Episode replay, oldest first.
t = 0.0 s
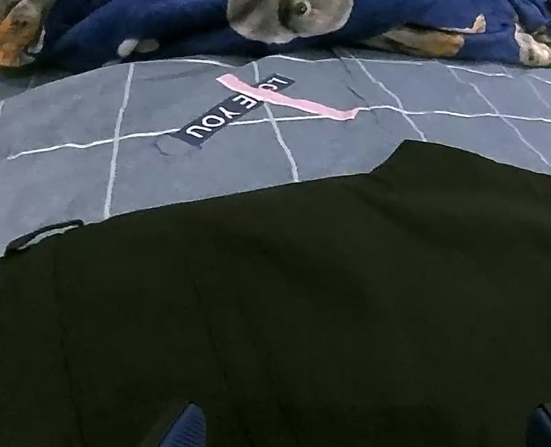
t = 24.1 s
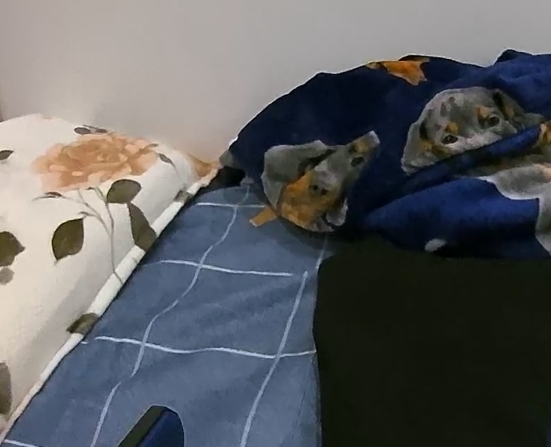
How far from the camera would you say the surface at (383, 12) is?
51.8 cm
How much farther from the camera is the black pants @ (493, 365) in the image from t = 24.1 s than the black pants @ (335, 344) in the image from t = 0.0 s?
9.3 cm
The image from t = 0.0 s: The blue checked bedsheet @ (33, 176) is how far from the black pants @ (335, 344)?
25.0 cm
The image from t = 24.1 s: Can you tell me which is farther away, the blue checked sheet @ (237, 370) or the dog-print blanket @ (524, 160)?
the dog-print blanket
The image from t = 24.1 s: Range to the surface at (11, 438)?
29.9 cm
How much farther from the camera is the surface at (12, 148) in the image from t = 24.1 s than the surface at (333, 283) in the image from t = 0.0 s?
36.1 cm
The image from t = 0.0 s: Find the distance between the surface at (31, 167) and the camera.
29.2 cm
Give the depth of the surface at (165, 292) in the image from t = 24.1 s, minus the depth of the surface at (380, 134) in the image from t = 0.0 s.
9.8 cm
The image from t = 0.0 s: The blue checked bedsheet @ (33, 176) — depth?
28.4 cm
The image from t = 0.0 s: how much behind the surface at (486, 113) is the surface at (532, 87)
8.6 cm
